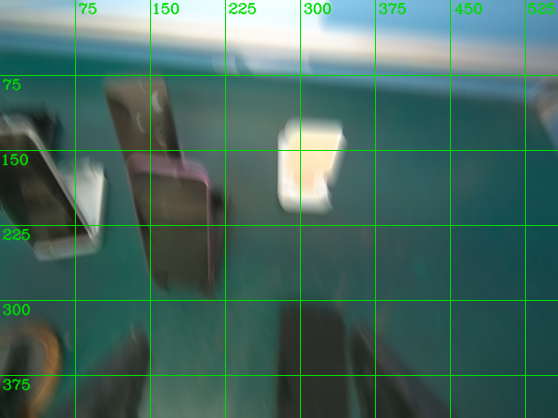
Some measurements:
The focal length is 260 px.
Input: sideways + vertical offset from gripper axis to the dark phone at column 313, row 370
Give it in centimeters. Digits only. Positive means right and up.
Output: +7.2, -18.6
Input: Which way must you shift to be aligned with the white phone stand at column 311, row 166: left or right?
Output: right
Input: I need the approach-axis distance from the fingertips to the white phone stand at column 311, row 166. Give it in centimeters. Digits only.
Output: 23.9
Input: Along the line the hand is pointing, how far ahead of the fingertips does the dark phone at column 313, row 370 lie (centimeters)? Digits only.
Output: 9.7
